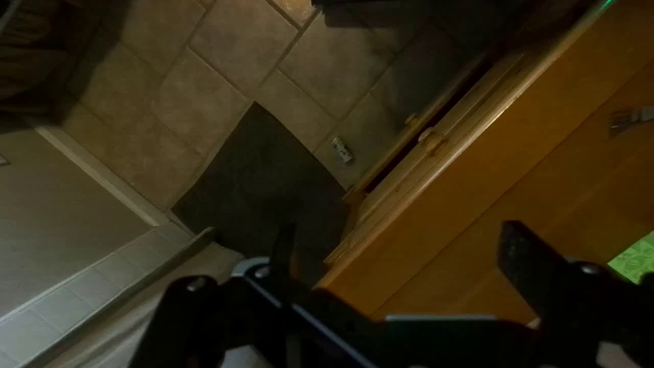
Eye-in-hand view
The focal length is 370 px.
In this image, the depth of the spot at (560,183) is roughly 49 cm.
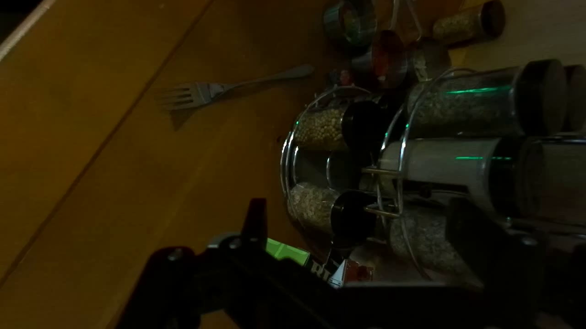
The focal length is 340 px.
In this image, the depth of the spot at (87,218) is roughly 26 cm.
